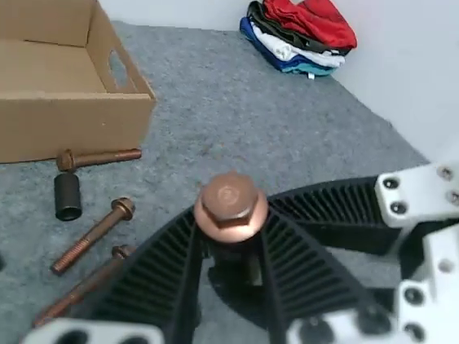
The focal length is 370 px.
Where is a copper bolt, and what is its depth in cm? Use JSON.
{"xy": [124, 209], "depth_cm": 29.7}
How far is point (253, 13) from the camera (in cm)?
68.3
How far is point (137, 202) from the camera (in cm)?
32.2
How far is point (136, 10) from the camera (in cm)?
55.4
